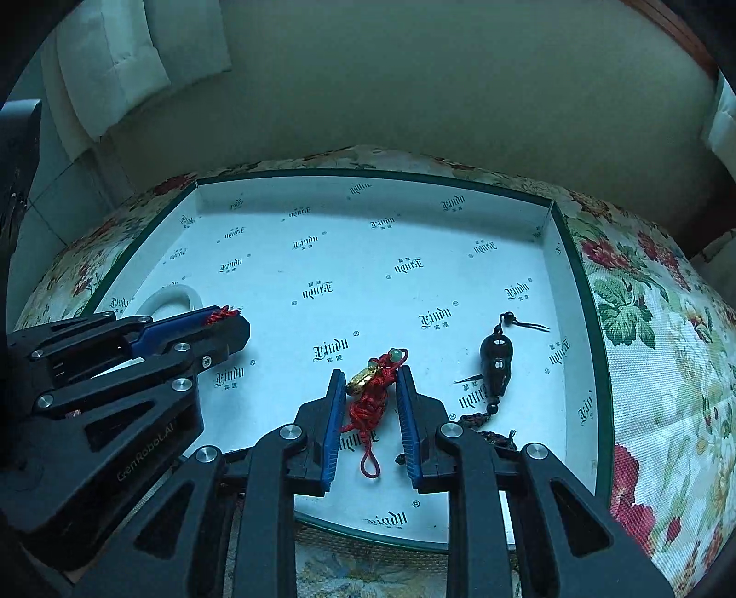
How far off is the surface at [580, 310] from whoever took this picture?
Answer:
12.2 centimeters
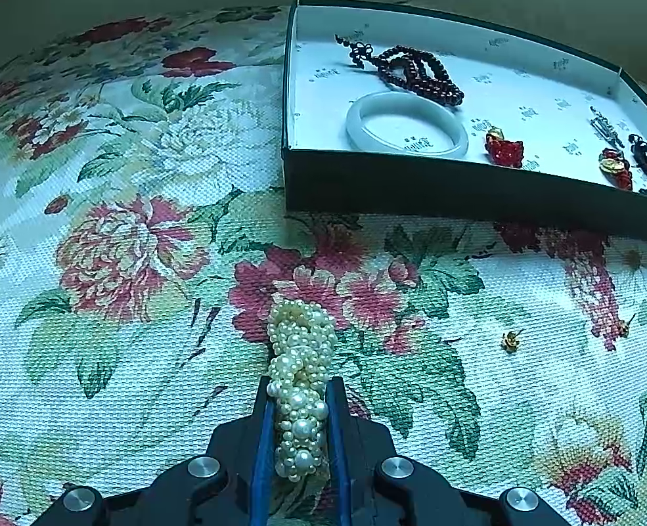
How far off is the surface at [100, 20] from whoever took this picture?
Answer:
39.8 centimeters
